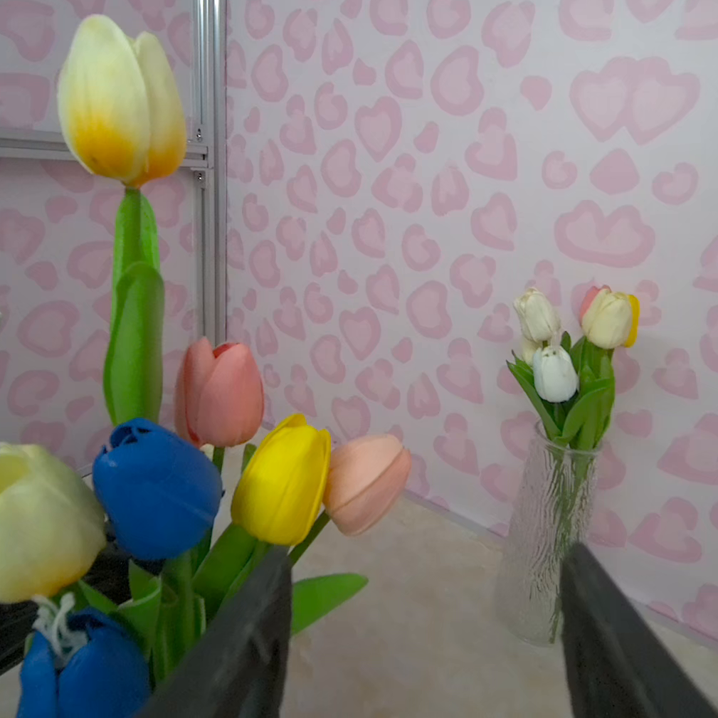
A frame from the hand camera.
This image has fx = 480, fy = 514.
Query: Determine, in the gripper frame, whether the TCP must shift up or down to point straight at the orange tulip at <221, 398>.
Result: down
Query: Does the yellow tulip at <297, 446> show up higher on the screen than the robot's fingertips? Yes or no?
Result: yes
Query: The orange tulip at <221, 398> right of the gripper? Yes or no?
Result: no
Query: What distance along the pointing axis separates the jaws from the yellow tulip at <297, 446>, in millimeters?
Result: approx. 85 millimeters
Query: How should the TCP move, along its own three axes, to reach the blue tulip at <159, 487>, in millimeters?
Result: left by 80 millimeters, then down by 28 millimeters, then forward by 47 millimeters
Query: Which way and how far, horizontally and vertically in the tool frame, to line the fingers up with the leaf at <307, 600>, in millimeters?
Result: left by 53 millimeters, then down by 132 millimeters
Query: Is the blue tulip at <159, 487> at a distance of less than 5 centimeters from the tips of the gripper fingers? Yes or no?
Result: no
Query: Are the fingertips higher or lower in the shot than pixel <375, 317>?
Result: lower
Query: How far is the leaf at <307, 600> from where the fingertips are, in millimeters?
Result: approx. 163 millimeters
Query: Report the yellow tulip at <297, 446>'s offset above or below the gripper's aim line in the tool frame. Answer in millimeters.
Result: down by 48 millimeters
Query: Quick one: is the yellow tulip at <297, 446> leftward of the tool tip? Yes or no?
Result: yes
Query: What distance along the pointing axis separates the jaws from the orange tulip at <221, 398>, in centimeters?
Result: approx. 9.9 centimeters
